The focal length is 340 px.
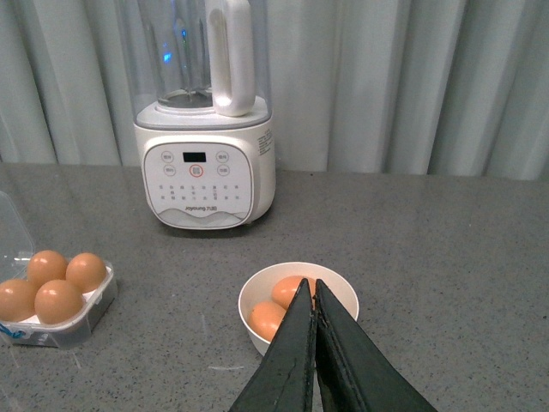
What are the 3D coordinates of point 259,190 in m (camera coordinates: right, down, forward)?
(-0.023, -0.029, 0.504)

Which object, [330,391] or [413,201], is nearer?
[330,391]

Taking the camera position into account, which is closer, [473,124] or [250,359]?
[250,359]

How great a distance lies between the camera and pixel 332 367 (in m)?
0.075

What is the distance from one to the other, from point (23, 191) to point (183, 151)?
0.449m

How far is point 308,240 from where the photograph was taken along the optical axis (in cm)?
51.5

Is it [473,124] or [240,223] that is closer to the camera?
[240,223]

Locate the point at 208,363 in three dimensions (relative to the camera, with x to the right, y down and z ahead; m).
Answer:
(-0.065, 0.149, 0.333)

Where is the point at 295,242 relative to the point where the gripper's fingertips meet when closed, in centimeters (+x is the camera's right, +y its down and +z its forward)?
(2.2, 2.5, 41.3)

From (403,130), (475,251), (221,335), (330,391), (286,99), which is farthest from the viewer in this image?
(403,130)

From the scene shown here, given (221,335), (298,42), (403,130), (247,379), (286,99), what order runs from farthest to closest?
(403,130)
(286,99)
(298,42)
(221,335)
(247,379)

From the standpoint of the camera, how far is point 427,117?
2.261ft

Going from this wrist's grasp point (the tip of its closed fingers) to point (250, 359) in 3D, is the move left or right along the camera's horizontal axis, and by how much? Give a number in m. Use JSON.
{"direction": "left", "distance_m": 0.032}

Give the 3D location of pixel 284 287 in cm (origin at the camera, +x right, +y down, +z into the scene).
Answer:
(1.0, 8.3, 36.9)

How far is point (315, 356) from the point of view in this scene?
8.5 cm

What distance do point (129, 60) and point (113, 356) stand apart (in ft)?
1.262

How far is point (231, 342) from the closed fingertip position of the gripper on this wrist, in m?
0.283

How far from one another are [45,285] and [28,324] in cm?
3.9

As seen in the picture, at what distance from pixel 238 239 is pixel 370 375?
18.19 inches

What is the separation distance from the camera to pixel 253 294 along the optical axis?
365 millimetres

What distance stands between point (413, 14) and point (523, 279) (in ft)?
1.591

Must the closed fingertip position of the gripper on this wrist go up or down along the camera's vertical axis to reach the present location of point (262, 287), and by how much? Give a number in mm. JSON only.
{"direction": "down", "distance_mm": 62}

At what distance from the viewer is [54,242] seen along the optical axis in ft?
1.696

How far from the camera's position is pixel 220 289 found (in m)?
0.424

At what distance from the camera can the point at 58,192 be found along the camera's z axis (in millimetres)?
667

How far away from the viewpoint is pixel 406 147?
2.414 feet

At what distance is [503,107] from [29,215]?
914mm
